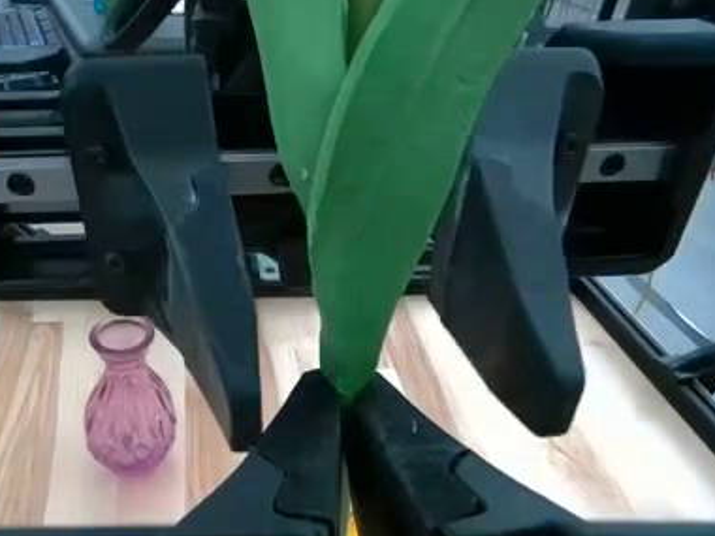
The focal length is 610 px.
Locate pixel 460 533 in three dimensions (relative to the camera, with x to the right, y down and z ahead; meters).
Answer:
(0.009, 0.024, 0.056)

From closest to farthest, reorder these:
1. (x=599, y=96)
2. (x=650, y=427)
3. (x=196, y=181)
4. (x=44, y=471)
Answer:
1. (x=196, y=181)
2. (x=599, y=96)
3. (x=44, y=471)
4. (x=650, y=427)

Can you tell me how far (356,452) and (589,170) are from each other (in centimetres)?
10.6

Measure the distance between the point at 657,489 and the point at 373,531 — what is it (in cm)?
44.7

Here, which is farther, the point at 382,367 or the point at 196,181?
the point at 382,367

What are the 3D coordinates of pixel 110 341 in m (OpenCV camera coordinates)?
(-0.144, 0.043, 0.336)

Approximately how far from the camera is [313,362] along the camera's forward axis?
0.512m

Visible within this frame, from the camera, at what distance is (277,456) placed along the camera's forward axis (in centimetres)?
7.0

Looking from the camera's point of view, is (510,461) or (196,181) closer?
(196,181)

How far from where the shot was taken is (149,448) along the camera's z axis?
366 millimetres

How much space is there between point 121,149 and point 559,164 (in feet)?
0.289

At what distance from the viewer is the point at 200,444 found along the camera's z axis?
417 millimetres

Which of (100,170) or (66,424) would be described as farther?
(66,424)

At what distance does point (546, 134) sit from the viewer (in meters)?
0.126

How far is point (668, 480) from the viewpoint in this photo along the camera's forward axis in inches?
18.28

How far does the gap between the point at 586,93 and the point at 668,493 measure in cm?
41.5

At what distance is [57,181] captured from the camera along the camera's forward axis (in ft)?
0.439

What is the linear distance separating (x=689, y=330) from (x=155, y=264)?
8.198 ft

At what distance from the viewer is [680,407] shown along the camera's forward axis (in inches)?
20.85

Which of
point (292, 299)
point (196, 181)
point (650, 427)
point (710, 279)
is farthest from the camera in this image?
point (710, 279)

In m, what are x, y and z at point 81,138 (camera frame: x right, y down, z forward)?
(-0.055, -0.026, 0.116)

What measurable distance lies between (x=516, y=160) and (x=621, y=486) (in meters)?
0.407

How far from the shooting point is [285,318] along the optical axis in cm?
55.6
